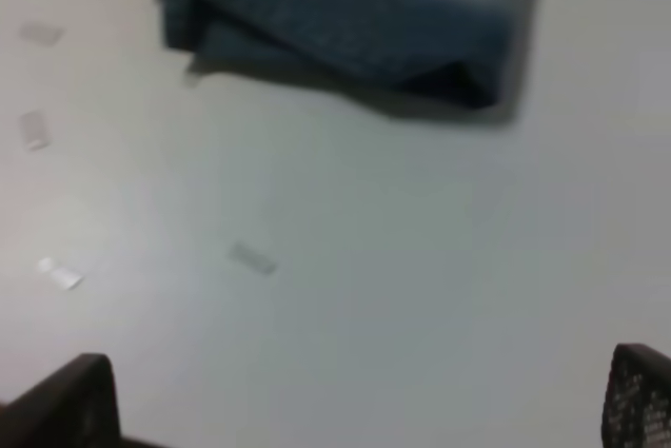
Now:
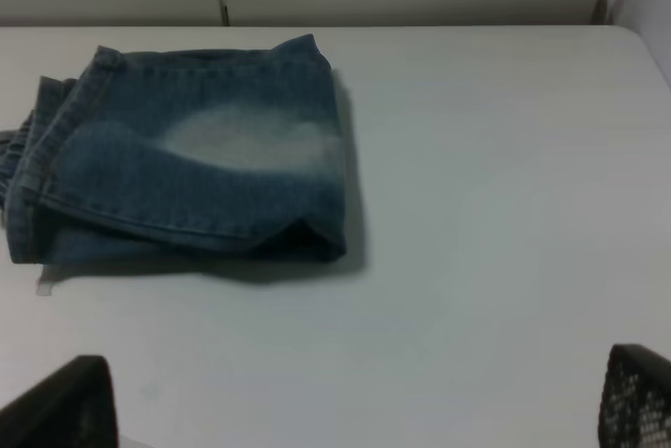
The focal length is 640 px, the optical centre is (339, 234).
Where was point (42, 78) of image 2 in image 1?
out of view
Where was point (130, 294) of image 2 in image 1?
[270, 103]
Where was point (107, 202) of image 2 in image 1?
[262, 1]
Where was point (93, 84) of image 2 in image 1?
out of view
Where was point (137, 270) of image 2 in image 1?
[280, 78]
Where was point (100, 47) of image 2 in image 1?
out of view
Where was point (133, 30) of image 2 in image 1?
out of view
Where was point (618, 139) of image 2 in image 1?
out of view
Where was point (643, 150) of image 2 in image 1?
out of view
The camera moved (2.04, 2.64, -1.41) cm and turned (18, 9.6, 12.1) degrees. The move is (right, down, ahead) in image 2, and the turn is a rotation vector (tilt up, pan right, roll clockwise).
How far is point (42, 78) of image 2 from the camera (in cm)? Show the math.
In image 1: out of view, so can't triangulate
Depth by eye ≈ 53.1 cm
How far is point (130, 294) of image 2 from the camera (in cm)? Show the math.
In image 1: (270, 103)
Lens distortion: small
With the camera's turn undone = (270, 103) rotated by (-18, -9.6, -12.1) degrees = (154, 334)
Parallax in y = 334 − 294 = 40 px
Pixels from centre = 334 − 234 = 100 px
Depth = (focal length × move down − pixels from centre × move ahead) / parallax = (640 × 2.64 − 100 × (-1.41)) / 40 = (1689.6 − (-141)) / 40 = 1830.6 / 40 = 45.8 cm
